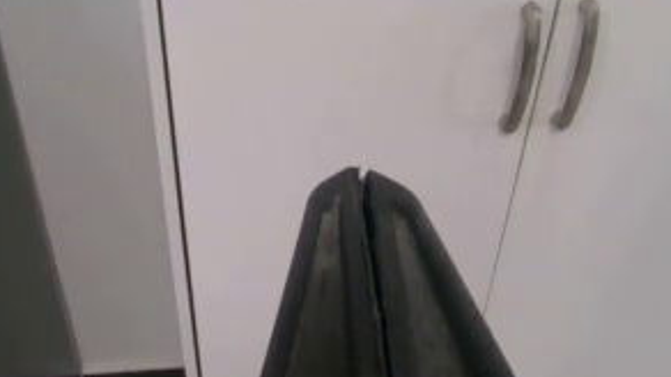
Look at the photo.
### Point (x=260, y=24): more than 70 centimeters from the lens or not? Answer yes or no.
No

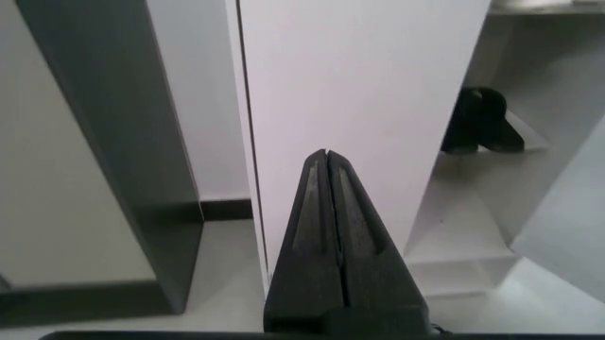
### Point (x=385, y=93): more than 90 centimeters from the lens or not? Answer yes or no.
No

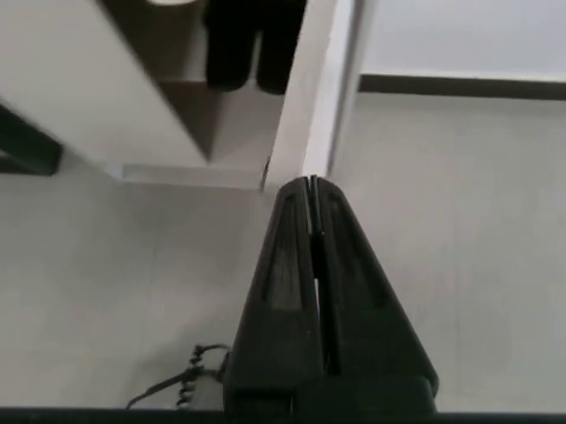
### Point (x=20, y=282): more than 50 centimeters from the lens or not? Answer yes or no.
Yes

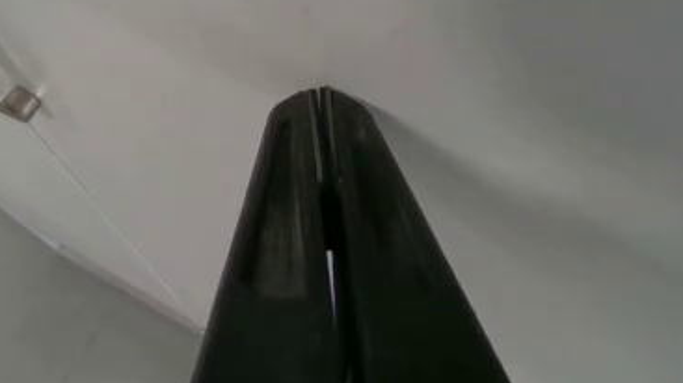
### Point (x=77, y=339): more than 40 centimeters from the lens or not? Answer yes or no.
Yes

